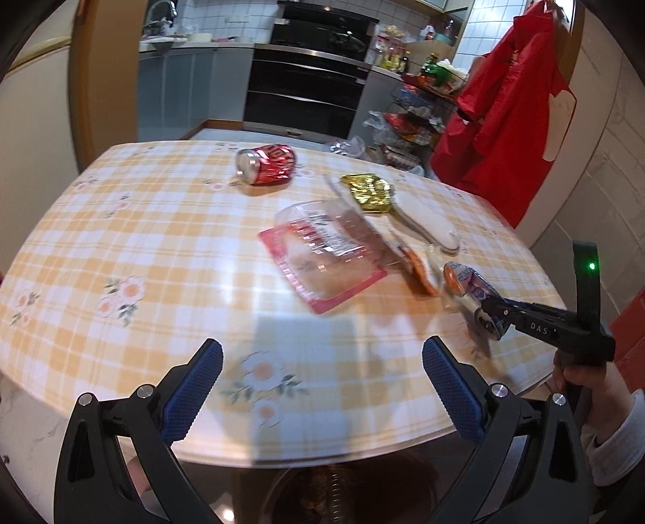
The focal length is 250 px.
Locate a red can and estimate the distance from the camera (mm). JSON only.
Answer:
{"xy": [268, 163], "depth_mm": 379}

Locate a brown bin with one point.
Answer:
(331, 492)

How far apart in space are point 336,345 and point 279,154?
338 millimetres

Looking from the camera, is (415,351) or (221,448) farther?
(415,351)

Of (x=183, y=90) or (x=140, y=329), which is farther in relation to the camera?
(x=183, y=90)

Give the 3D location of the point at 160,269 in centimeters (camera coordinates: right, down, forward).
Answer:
(-18.6, 0.1, 24.5)

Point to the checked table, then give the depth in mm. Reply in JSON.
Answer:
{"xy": [141, 250], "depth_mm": 253}

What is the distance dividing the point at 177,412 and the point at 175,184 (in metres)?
0.401

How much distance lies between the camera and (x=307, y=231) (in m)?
0.283

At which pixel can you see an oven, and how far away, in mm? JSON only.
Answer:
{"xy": [306, 93], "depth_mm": 1600}

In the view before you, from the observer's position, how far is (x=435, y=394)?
22.4 cm

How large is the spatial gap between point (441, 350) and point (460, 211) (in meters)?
0.587

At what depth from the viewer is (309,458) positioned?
163mm

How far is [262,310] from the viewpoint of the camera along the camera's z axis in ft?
0.813

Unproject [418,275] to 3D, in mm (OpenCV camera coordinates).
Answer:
(136, 11, 327)

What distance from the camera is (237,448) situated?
0.504 ft

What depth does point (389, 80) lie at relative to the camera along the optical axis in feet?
4.749

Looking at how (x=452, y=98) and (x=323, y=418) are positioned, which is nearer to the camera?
(x=323, y=418)

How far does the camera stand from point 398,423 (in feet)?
0.646

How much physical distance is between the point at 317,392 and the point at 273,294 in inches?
4.49

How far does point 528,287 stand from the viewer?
1.375 ft
